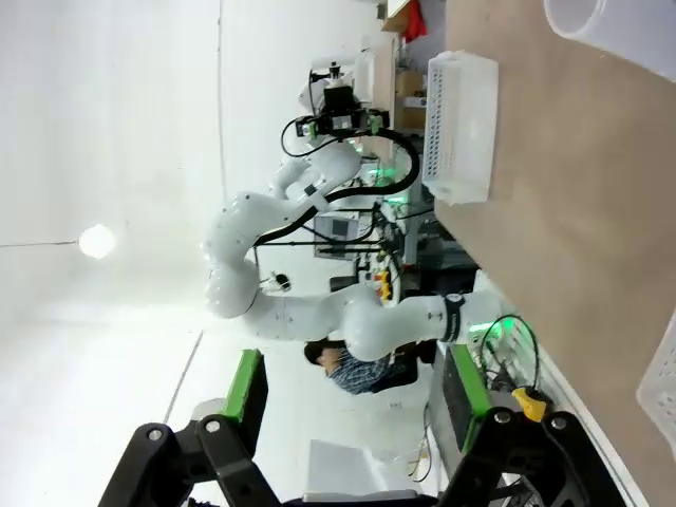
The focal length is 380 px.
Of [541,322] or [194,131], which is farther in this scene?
[194,131]

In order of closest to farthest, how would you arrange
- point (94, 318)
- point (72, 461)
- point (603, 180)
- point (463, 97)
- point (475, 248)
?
1. point (603, 180)
2. point (463, 97)
3. point (475, 248)
4. point (72, 461)
5. point (94, 318)

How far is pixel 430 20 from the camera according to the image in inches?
126.68

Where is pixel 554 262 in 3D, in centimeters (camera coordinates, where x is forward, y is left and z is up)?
(47.2, -29.8, -0.4)

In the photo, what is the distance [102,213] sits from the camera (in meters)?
4.477

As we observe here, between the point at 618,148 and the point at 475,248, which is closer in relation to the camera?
the point at 618,148

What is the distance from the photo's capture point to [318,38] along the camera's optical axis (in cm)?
393.7

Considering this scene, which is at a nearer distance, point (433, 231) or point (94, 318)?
point (433, 231)

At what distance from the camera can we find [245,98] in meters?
4.160

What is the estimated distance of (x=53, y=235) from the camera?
439.1 centimetres

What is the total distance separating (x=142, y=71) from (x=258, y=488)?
502.1 cm

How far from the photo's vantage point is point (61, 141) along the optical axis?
3947mm

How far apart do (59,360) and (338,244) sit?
318.1cm

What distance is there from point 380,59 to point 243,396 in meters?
1.881

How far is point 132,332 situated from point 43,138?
2961 millimetres

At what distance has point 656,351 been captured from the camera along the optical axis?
0.273m

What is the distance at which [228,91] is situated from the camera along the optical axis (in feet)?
13.425

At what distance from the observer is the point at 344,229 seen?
2.699 m

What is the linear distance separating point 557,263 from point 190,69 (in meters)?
4.619

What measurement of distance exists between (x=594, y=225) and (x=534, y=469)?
39.8cm

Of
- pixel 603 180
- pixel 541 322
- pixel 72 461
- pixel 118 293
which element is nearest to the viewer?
pixel 603 180

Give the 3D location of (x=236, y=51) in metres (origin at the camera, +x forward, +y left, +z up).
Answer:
(3.896, 1.204, 2.439)

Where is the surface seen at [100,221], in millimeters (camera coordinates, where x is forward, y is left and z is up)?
(4512, 3262, 529)
